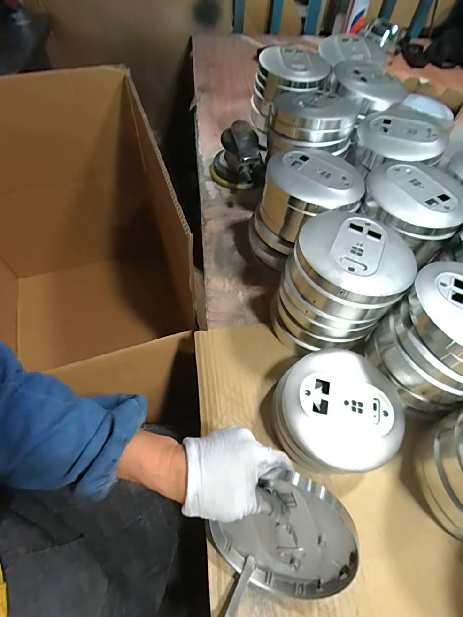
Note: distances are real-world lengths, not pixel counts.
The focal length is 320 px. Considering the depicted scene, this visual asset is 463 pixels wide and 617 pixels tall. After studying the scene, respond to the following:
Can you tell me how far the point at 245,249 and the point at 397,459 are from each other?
0.379m

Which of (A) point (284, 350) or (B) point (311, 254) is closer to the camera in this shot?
(B) point (311, 254)

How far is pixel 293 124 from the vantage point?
1.641ft

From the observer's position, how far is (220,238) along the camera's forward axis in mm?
582

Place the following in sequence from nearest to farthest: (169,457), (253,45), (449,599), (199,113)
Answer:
(169,457) < (449,599) < (199,113) < (253,45)

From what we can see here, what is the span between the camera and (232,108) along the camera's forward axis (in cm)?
78.6

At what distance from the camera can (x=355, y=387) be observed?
37.3 centimetres

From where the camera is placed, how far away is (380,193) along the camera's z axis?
0.444 metres

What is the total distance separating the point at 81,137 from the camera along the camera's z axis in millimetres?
601

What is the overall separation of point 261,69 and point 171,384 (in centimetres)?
61.8

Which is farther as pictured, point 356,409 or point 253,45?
point 253,45

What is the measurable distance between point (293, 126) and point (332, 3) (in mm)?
819

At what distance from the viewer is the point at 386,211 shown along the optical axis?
1.415 ft

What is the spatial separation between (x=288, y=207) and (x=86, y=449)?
14.77 inches

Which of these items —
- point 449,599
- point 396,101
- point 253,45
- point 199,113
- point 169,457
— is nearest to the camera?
point 169,457

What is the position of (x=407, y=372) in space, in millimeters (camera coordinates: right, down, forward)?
(208, 75, 383)

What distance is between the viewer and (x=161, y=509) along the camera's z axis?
1.321ft

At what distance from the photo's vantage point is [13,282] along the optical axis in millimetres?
958

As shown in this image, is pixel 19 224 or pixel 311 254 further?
pixel 19 224

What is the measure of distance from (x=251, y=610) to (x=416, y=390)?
11.46 inches

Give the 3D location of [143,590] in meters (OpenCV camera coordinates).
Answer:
(-0.100, 0.323, 0.372)

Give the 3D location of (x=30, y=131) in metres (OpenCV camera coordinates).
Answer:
(-0.347, -0.307, 0.563)

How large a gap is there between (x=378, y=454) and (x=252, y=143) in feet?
1.727
